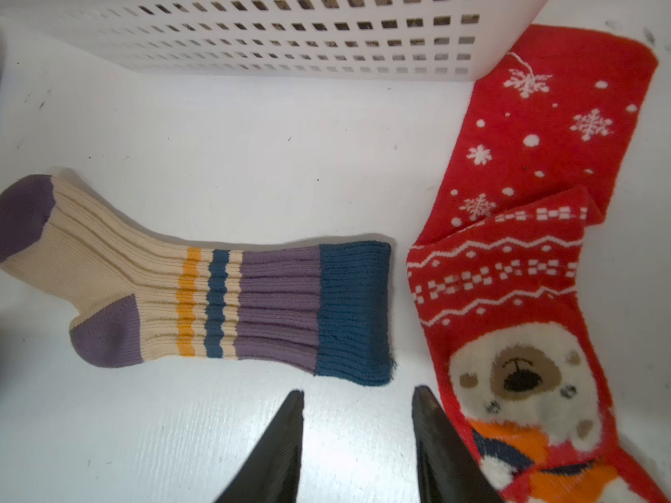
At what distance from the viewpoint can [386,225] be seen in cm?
16.6

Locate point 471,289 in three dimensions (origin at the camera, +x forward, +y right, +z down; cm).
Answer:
(13.4, 6.6, 1.7)

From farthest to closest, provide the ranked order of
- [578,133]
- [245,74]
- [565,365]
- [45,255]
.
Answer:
1. [45,255]
2. [245,74]
3. [578,133]
4. [565,365]

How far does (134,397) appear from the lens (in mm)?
199

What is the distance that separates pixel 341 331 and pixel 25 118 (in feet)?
1.13

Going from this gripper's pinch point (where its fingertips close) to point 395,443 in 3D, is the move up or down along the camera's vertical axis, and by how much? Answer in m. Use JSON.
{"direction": "down", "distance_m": 0.046}

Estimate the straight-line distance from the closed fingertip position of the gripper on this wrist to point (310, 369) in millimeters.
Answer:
76

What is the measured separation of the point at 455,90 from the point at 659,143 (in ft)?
0.35

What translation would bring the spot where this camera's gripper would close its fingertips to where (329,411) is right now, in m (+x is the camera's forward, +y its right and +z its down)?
(0.067, -0.009, 0.035)

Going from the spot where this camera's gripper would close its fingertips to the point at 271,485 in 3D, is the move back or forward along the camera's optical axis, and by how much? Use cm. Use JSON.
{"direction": "back", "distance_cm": 3.1}

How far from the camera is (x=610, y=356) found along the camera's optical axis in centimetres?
13.0

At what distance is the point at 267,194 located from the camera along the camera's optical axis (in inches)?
7.55

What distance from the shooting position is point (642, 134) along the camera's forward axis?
0.451ft

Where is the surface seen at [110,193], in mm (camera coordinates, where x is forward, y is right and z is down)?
(230, -177, -43)

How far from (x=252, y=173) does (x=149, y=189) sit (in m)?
0.09

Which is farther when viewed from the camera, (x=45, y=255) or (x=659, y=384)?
(x=45, y=255)

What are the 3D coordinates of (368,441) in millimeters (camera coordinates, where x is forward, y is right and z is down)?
(154, 18, 97)

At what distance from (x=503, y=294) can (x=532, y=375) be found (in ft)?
0.11

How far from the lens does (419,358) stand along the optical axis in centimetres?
15.2

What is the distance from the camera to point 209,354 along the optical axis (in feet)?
0.61

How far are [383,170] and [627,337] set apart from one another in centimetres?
14.6

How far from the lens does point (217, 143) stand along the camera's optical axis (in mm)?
209

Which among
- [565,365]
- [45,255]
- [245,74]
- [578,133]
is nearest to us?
[565,365]

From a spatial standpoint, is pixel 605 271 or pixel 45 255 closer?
pixel 605 271

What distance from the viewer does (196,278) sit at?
0.20 metres

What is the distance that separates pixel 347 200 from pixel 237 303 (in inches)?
3.71
